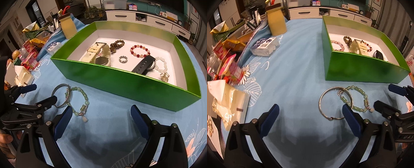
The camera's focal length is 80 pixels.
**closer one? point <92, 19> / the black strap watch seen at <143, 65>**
The black strap watch seen at <143, 65>

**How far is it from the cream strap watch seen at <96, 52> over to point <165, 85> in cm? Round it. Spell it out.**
Twelve centimetres

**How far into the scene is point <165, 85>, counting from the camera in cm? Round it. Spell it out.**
Seven centimetres

